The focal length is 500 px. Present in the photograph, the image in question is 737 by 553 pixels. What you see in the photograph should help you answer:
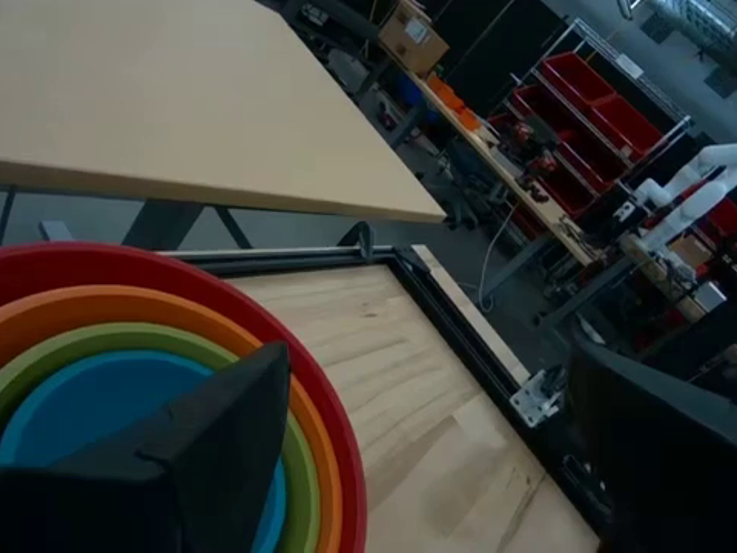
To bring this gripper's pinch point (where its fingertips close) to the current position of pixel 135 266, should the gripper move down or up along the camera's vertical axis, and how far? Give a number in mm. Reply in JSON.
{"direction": "up", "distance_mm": 26}

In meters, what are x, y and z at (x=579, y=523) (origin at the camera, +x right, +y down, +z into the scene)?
(0.286, 0.333, 0.651)

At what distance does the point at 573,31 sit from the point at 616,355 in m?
4.294

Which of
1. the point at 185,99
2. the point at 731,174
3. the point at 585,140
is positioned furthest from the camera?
the point at 585,140

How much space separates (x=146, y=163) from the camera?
1.705 feet

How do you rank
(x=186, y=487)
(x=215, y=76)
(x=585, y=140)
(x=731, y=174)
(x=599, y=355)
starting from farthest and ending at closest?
(x=585, y=140) → (x=731, y=174) → (x=215, y=76) → (x=599, y=355) → (x=186, y=487)

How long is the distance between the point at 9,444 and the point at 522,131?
3026mm

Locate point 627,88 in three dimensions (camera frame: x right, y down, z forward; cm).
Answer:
(189.9, -138.0, 353.8)

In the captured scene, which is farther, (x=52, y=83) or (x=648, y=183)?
(x=648, y=183)

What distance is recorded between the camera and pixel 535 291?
3506 mm

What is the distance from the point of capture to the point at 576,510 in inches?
26.26

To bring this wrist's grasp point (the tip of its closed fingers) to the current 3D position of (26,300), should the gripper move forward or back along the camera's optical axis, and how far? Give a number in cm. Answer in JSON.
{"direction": "forward", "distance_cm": 16.3}

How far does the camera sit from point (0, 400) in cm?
24.8

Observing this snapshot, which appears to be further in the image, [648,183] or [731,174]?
[648,183]

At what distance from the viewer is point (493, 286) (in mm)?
3180

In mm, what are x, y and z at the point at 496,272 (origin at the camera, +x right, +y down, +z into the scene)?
(903, -27, 3451)

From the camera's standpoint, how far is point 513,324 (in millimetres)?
3191

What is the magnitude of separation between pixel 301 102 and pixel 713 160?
2.106 m

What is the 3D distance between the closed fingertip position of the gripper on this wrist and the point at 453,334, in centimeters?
66.1

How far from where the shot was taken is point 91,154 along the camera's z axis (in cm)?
47.9

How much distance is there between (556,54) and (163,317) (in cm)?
403.1

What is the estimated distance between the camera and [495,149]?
277.1 cm

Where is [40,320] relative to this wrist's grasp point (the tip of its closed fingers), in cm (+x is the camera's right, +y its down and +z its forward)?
(-19.4, 0.4, 16.9)

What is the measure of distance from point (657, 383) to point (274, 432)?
69 millimetres

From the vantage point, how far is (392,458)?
51.1cm

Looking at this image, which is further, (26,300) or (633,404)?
(26,300)

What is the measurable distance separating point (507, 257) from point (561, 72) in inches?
54.60
